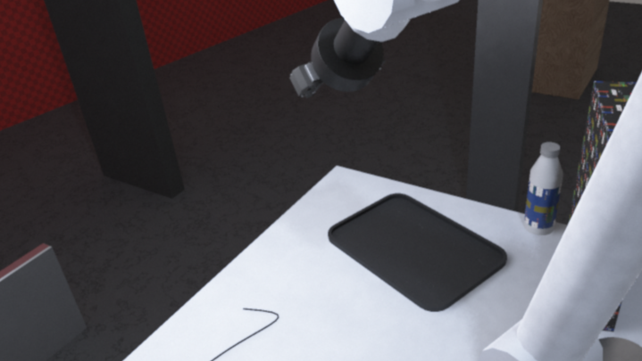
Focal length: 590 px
In this image, the depth of the spot at pixel column 605, row 135 is roughly 731 millimetres.
From the camera's viewpoint, the farther of the tray near column 418, row 250 and the spot at pixel column 108, row 146 is the spot at pixel column 108, row 146.
The Euclidean distance from the bottle near column 544, row 192 to the tray near column 418, row 250 measures 237 millimetres.
In this image, the depth of the bottle near column 544, row 192 is roughly 994 millimetres.
The z-distance from the camera to the spot at pixel column 590, row 258 is 486 millimetres.
The distance separating the spot at pixel column 500, row 108 and the spot at pixel column 529, row 159 is roughly 723 millimetres.
Between the spot at pixel column 539, row 175 and the spot at pixel column 500, row 108, the lens is nearest to the spot at pixel column 539, row 175.
Of the spot at pixel column 529, row 159 and the spot at pixel column 564, row 348, nearest the camera position is the spot at pixel column 564, row 348.
